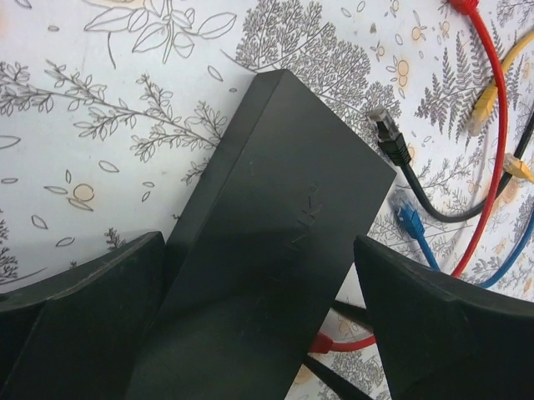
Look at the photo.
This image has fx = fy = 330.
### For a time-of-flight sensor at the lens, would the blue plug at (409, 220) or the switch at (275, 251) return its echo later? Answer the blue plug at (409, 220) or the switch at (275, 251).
the blue plug

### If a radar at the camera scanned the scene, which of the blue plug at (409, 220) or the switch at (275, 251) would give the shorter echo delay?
the switch

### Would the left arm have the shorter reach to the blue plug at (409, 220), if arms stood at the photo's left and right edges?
no

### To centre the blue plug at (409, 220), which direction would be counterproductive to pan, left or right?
left

